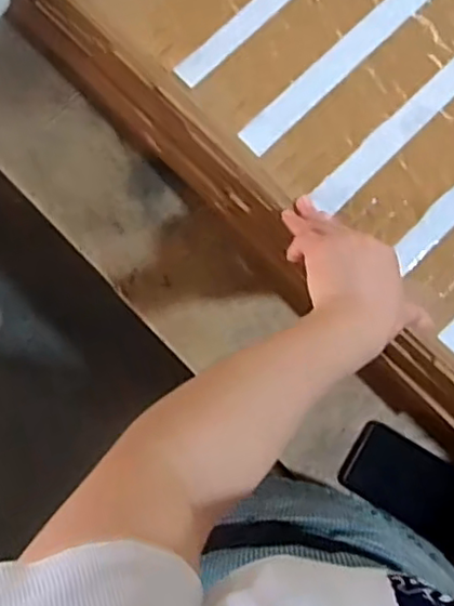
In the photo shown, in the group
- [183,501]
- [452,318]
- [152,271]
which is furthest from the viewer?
[152,271]

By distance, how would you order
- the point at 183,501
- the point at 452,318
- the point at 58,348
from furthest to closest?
the point at 58,348
the point at 452,318
the point at 183,501

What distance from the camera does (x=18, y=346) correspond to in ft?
4.278

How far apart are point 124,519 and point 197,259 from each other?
45.7cm

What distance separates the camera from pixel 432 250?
1.954ft

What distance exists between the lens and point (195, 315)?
0.739 metres

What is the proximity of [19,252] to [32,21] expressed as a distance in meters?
0.616

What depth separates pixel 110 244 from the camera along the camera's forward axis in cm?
74.3

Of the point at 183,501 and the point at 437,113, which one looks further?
the point at 437,113

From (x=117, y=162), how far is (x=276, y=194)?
0.232 metres

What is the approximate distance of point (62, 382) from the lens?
1.318 metres

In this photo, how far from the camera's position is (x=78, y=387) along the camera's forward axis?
1.318 metres

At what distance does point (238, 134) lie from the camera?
1.979ft

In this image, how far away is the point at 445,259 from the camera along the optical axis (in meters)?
0.595

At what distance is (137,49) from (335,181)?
0.218 metres

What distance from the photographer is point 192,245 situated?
0.751 meters

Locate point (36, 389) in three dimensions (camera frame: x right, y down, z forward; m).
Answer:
(-0.366, 0.164, 1.316)

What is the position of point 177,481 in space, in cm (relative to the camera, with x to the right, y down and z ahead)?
(-2.5, 8.9, 35.2)

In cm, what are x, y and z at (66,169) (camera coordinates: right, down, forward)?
(-17.9, -14.9, 74.9)

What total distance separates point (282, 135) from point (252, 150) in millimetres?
33

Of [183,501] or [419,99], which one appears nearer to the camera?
[183,501]

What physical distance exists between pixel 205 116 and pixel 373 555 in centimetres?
37.9
